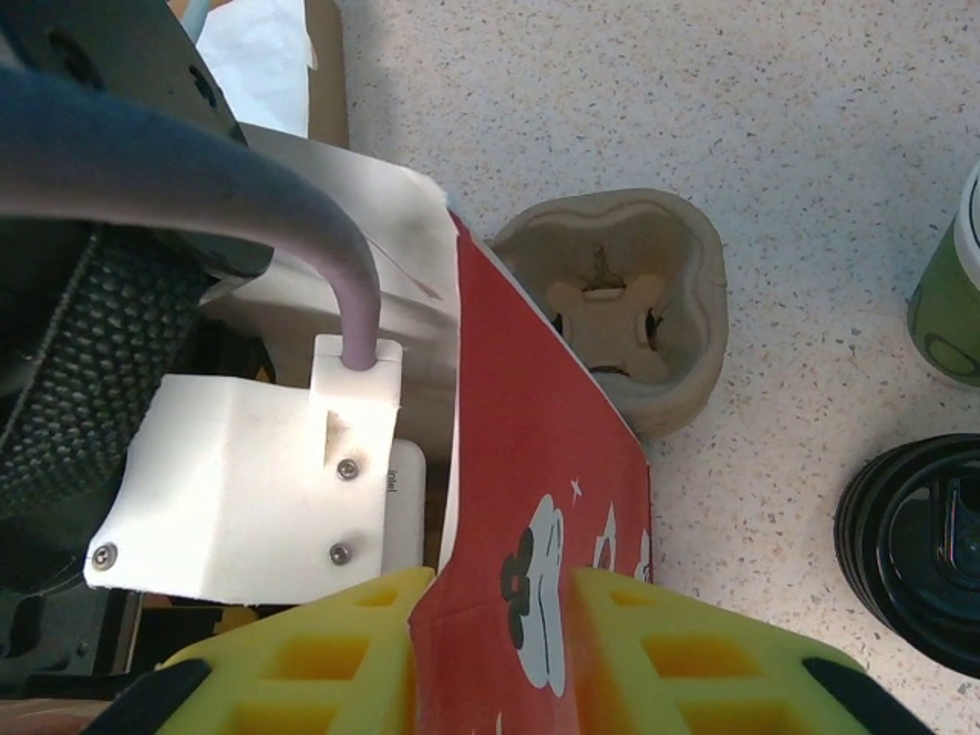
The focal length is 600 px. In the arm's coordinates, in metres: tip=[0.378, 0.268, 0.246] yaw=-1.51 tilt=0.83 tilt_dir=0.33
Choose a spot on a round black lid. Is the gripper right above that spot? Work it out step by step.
Round black lid: at (917, 552)
Going straight down, the gripper lands at: (501, 596)
Error right in the picture ≈ 0.118 m
Error up in the picture ≈ 0.012 m
Picture right, in the arm's axes = (cos(yaw), sin(yaw)) = (cos(-1.51), sin(-1.51)) = (0.061, -0.998)
Picture up, in the arm's axes = (-sin(yaw), cos(yaw)) = (0.998, 0.061)
Move = error right * picture right + error up * picture up = 0.118 * (0.061, -0.998) + 0.012 * (0.998, 0.061) = (0.019, -0.117) m
New position = tip + move = (0.378, 0.268) + (0.019, -0.117) = (0.397, 0.151) m
Distance to move = sqrt(0.019^2 + (-0.117)^2) = 0.119 m
Lined up (within 0.02 m)? 0.119 >= 0.02, so no
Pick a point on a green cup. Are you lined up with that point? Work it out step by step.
Green cup: at (951, 290)
Going straight down, the gripper lands at: (501, 596)
Error right in the picture ≈ 0.139 m
Error up in the picture ≈ 0.108 m
Picture right, in the arm's axes = (cos(yaw), sin(yaw)) = (cos(-1.51), sin(-1.51)) = (0.061, -0.998)
Picture up, in the arm's axes = (-sin(yaw), cos(yaw)) = (0.998, 0.061)
Move = error right * picture right + error up * picture up = 0.139 * (0.061, -0.998) + 0.108 * (0.998, 0.061) = (0.116, -0.132) m
New position = tip + move = (0.378, 0.268) + (0.116, -0.132) = (0.494, 0.136) m
Distance to move = sqrt(0.116^2 + (-0.132)^2) = 0.176 m
Lined up (within 0.02 m)? 0.176 >= 0.02, so no
